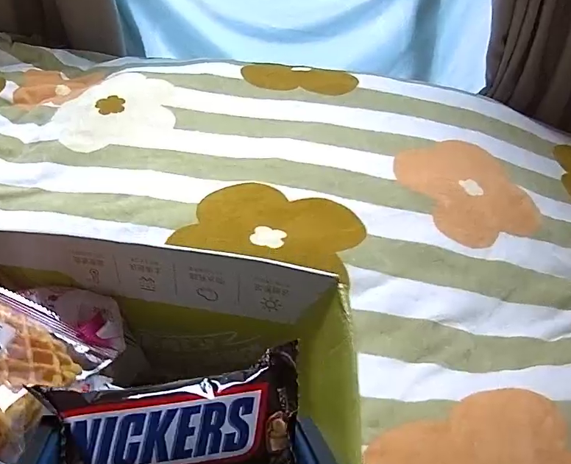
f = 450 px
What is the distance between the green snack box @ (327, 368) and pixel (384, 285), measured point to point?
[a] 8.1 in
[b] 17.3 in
[b]

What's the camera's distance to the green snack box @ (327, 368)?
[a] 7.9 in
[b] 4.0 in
[a]

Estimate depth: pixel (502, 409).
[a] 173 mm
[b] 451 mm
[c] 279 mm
[b]

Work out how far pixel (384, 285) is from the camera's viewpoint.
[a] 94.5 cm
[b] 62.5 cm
[b]

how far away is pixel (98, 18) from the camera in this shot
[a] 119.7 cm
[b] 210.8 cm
[a]

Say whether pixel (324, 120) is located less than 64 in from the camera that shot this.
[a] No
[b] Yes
[b]

